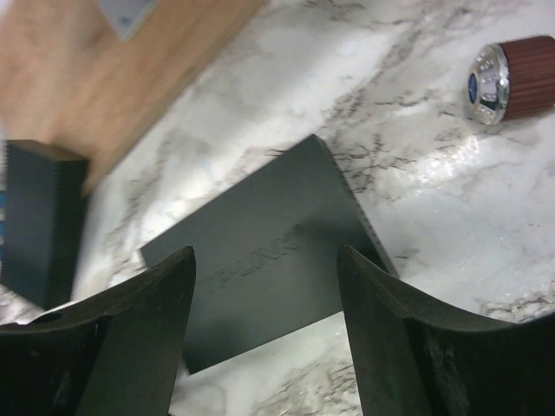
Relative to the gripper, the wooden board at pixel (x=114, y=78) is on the left.
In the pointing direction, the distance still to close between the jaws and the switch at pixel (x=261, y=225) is 48 millimeters.
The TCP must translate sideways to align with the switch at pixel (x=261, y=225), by 5 millimeters left.
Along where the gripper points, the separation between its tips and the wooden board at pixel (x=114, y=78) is 186 millimeters.
